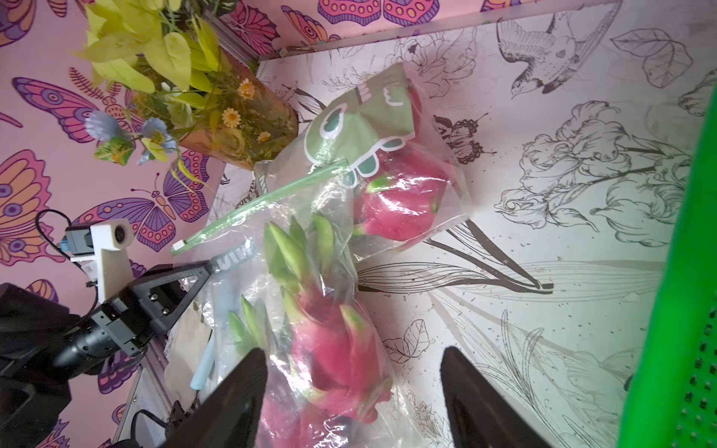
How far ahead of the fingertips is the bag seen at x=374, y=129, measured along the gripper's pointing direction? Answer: Still 7.7 in.
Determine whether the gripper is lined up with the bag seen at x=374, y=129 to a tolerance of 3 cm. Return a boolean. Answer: False
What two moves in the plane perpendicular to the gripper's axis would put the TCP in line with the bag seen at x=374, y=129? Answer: It's 0.8 in right and 2.0 in up.
